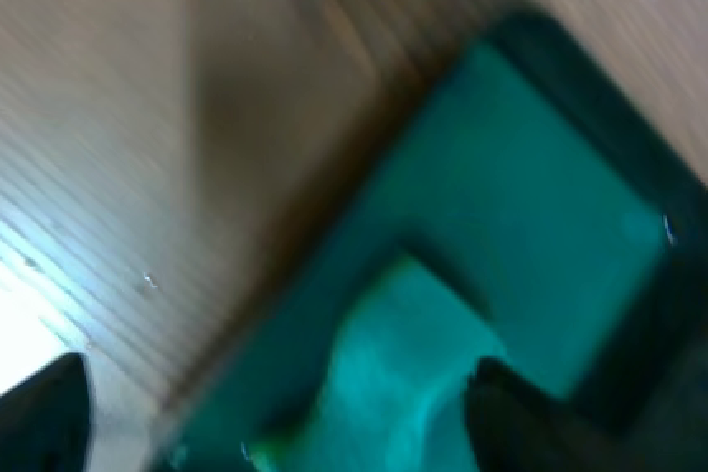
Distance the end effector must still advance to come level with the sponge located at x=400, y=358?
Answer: Around 109 mm.
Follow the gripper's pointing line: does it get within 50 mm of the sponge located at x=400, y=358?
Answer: No.
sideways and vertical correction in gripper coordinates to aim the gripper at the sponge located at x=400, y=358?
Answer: Right: 54 mm, down: 97 mm.
